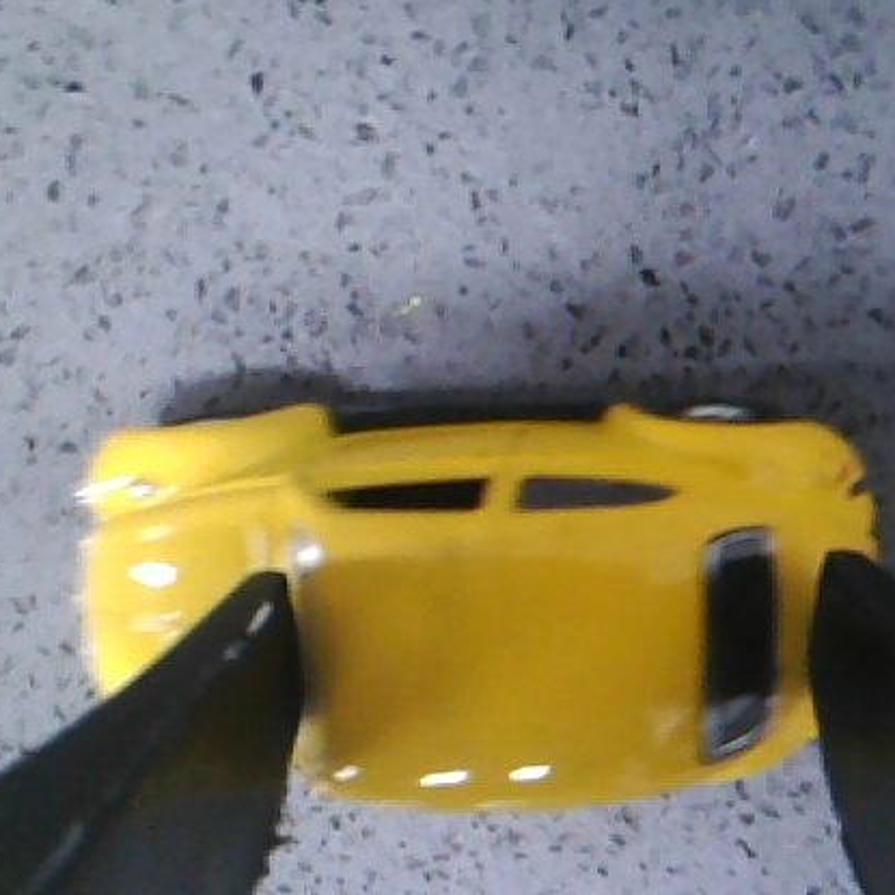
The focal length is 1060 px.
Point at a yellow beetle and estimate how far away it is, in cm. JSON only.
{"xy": [553, 613], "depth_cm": 11.3}
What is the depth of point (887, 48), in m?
0.144
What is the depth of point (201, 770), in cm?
8.5
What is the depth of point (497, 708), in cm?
11.2
